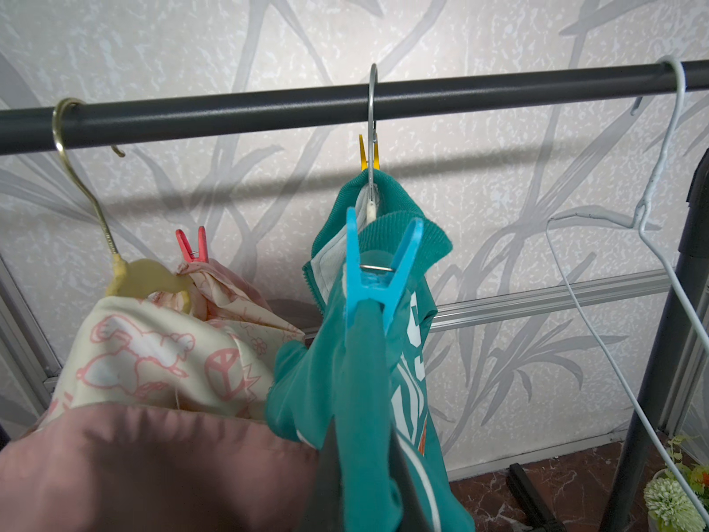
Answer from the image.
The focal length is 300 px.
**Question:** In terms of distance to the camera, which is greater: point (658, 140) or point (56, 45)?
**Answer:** point (658, 140)

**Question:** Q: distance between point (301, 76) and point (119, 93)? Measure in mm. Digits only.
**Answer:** 221

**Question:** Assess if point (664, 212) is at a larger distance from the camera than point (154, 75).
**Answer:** Yes

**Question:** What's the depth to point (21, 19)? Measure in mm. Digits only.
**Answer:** 353

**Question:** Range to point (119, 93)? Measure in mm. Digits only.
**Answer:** 383

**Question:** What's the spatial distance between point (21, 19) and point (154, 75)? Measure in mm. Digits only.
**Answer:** 131

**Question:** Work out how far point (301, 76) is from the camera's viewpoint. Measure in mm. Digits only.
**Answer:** 396

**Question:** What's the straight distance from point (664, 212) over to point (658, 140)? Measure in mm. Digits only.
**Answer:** 128

